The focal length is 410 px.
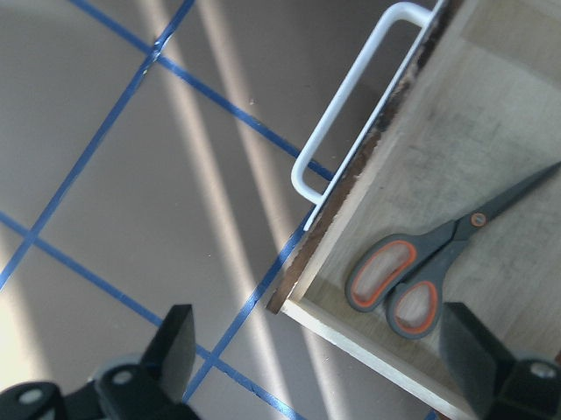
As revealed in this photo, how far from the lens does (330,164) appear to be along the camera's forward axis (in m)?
0.408

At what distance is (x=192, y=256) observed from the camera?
0.410 metres

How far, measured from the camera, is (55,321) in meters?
0.410

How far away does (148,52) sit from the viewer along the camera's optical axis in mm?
400

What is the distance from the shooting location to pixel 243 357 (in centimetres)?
41.6

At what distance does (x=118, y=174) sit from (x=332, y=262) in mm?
227

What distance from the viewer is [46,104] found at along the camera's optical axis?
40.1 cm

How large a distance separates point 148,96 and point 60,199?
135 mm

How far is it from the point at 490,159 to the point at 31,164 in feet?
1.434

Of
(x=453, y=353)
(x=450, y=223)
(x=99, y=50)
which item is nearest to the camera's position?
(x=453, y=353)

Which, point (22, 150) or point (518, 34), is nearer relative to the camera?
point (518, 34)

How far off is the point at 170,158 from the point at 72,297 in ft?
0.562

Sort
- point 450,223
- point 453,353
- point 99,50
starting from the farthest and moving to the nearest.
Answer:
1. point 99,50
2. point 450,223
3. point 453,353

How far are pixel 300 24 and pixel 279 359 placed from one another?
0.335 metres

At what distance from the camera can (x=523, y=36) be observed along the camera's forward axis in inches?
14.45

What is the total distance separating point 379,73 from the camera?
405mm

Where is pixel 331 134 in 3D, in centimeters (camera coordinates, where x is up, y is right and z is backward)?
(7.4, 4.3, -40.7)

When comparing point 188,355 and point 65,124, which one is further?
point 65,124

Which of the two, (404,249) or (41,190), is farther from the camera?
(41,190)

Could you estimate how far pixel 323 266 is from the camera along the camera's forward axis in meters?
0.383

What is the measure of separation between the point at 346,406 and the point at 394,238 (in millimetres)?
188

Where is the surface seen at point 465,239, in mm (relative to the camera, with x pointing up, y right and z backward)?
(-27, 156, -362)

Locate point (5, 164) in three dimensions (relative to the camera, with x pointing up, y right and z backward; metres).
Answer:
(0.043, -0.279, -0.403)
